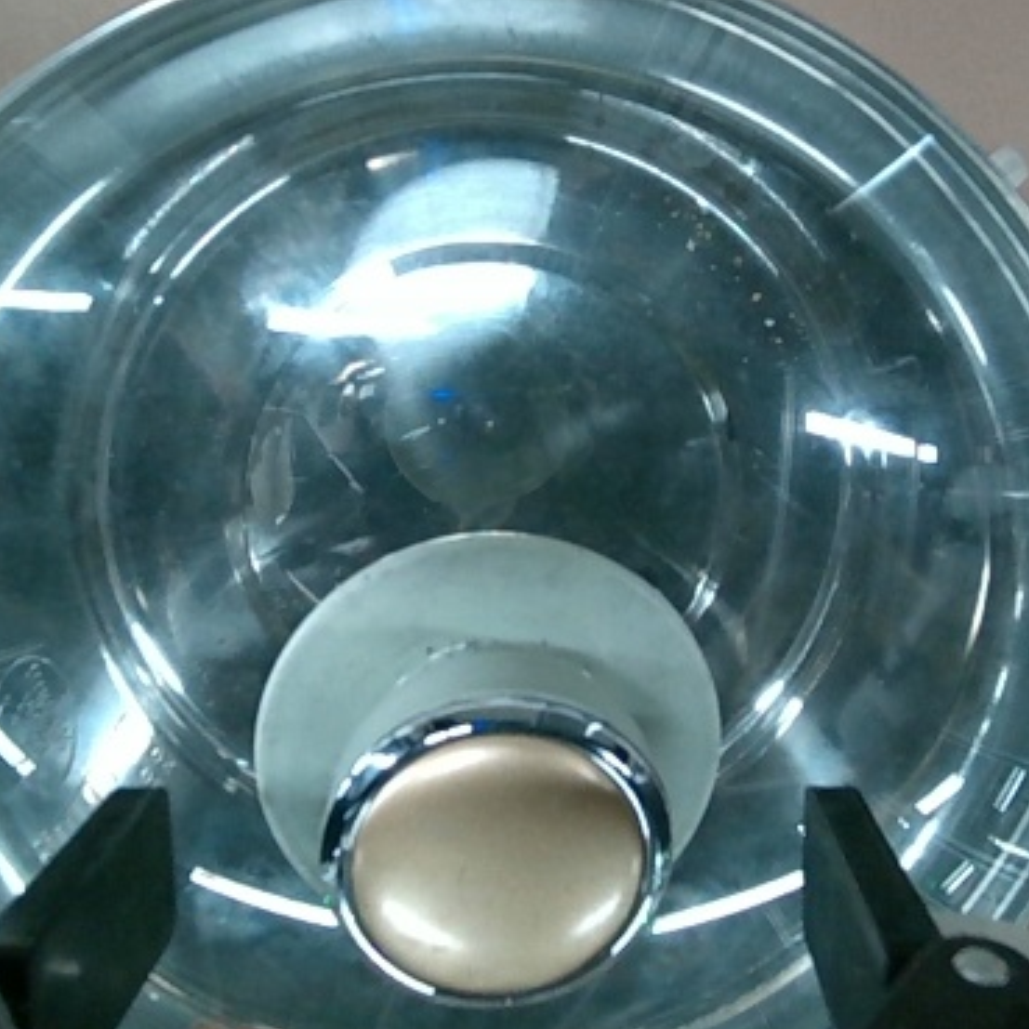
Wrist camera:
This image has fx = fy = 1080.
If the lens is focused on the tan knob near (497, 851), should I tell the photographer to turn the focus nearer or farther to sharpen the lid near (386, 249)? farther
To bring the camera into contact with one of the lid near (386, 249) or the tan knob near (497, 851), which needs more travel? the lid
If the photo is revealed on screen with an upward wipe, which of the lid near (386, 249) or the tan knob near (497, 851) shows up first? the tan knob
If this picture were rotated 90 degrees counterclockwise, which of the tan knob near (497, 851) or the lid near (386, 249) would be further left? the lid
